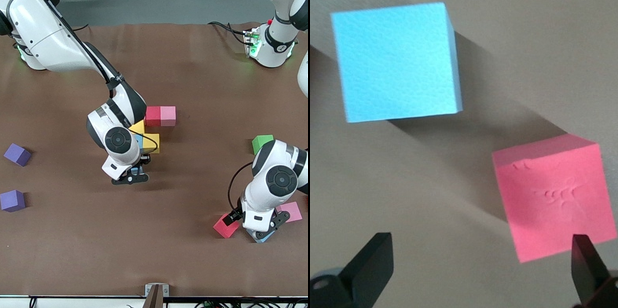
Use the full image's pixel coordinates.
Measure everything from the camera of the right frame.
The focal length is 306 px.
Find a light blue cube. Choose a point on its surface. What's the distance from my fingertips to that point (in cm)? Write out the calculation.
Where the fingertips would meet: at (481, 251), depth ≈ 16.4 cm
Light blue cube: at (397, 62), depth ≈ 16.4 cm
Forward = object depth - fingertip depth = 16.4 - 16.4 = 0.0 cm
Right of the fingertips ≈ -4.5 cm
Down from the fingertips ≈ -10.2 cm
Straight-line distance = √(forward² + right² + down²) = √(0.0² + (-4.5)² + (-10.2)²) = 11.1 cm
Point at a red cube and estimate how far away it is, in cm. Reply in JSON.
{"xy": [555, 197], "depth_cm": 17.7}
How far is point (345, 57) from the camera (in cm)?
16.2
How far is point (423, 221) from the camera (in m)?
0.236
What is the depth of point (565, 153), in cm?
17.4
